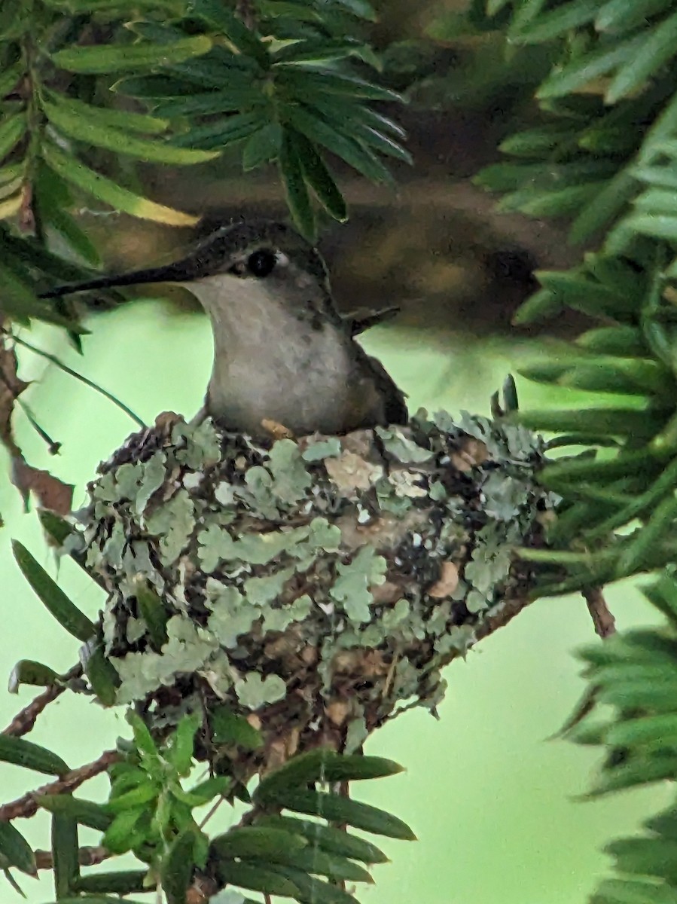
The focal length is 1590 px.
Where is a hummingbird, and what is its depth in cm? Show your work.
Position in the image: (274, 334)
Opposite edges: (184, 258), (404, 423)
Size in the image = sqrt((404 - 184)^2 + (423 - 258)^2) = 275 px
Physical size ≈ 3.3 cm
Depth = focal length * physical size / size in the image = 1590 * 3.3 / 275 = 19.1 cm
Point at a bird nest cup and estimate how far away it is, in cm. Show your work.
Position in the image: (302, 574)
Opposite edges: (103, 621), (541, 516)
Size in the image = sqrt((541 - 103)^2 + (621 - 516)^2) = 450 px
Physical size ≈ 4.7 cm
Depth = focal length * physical size / size in the image = 1590 * 4.7 / 450 = 16.6 cm
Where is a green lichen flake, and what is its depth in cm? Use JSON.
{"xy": [358, 583], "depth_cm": 16.4}
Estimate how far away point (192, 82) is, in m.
0.145
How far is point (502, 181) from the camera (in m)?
0.154
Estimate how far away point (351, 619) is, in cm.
16.3
